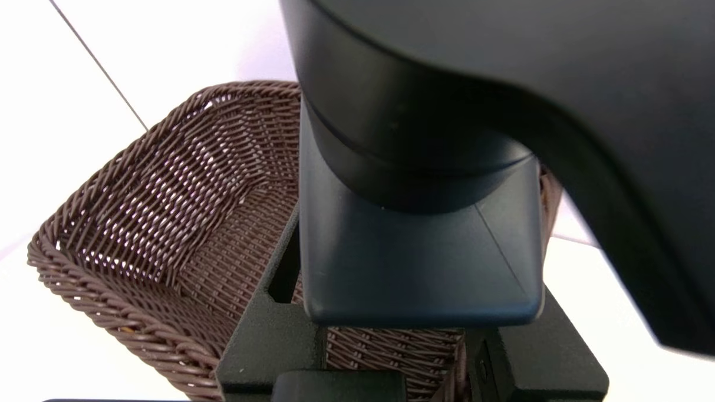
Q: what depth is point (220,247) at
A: Maybe 328 mm.
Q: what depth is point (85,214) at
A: Maybe 266 mm.
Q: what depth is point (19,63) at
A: Maybe 403 mm.
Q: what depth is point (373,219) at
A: Maybe 96 mm.
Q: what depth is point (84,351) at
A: Maybe 298 mm.
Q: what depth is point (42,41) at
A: Maybe 413 mm.
